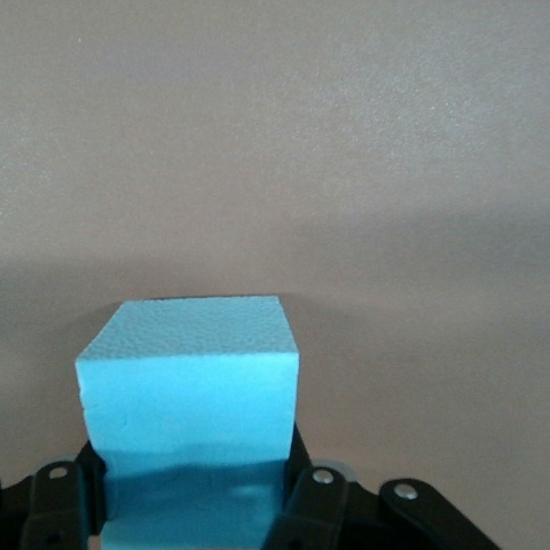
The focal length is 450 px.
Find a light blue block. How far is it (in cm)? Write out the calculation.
Location: (187, 378)
Edges: (86, 425), (293, 421)
Apparent span = sqrt((293 - 86)^2 + (425 - 421)^2) = 207 px
True span: about 5.8 cm
Depth = focal length * true span / apparent span = 450 * 5.8 / 207 = 12.6 cm
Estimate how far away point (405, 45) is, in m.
0.167
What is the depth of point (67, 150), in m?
0.170
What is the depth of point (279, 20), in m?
0.164
